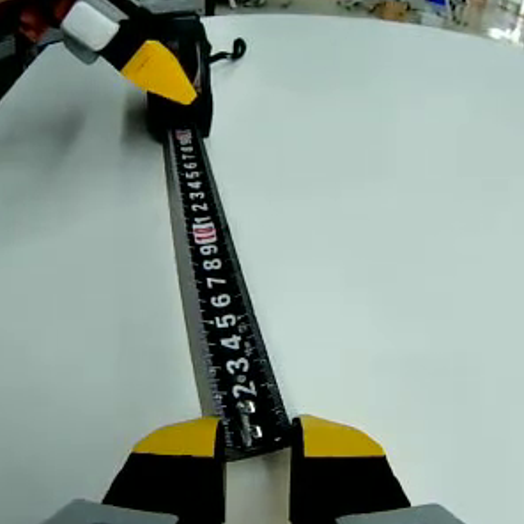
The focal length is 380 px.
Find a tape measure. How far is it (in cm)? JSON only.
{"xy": [241, 393], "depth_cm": 11.9}
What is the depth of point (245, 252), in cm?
18.9
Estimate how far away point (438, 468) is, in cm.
11.2
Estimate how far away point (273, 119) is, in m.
0.289
